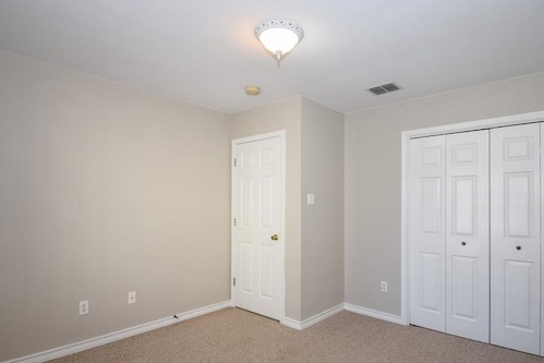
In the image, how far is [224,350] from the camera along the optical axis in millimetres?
2885

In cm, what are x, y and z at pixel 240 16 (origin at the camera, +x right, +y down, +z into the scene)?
(-19, -100, 209)

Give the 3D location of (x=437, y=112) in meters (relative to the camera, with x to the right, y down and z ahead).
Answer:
(1.70, -0.70, 3.33)

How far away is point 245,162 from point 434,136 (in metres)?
2.13

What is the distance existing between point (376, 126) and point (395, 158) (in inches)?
17.5

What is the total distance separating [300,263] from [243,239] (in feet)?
3.00

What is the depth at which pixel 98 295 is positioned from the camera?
3.07m

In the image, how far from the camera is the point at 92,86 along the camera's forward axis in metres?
3.12

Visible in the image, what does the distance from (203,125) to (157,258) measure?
1.58 meters

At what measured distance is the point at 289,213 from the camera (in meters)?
3.54

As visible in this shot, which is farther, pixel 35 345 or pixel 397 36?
pixel 35 345

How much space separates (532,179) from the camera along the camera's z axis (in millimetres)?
2757

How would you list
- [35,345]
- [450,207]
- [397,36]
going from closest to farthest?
[397,36], [35,345], [450,207]

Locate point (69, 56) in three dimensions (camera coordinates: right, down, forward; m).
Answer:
(-1.56, -0.97, 2.73)

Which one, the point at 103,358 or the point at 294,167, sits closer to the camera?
the point at 103,358

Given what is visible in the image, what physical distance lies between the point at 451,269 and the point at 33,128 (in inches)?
156

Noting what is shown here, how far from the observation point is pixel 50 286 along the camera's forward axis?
281cm

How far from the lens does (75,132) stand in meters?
3.02

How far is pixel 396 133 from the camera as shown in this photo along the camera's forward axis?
3627 millimetres

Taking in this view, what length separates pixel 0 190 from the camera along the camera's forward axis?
263 centimetres

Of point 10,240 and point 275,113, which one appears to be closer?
point 10,240

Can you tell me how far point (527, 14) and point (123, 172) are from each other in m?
3.38

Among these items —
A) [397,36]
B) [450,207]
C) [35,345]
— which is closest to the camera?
[397,36]
